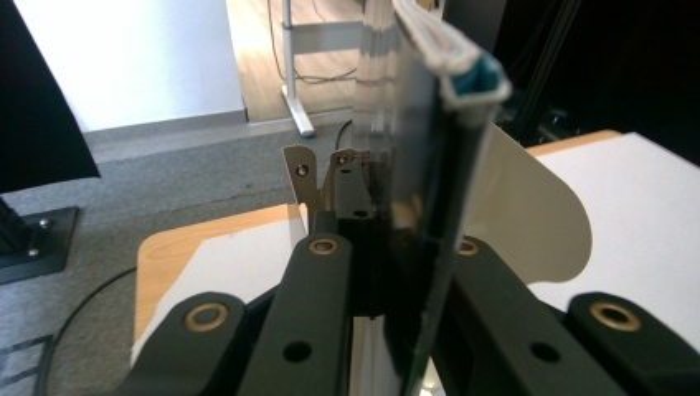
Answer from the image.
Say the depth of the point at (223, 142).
1.65 metres
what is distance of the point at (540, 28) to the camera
1.56 metres
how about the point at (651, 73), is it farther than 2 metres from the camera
no
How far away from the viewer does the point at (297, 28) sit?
1.73 metres
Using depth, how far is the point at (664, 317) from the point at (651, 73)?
1.28 metres
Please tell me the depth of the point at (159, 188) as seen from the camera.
1.39 metres
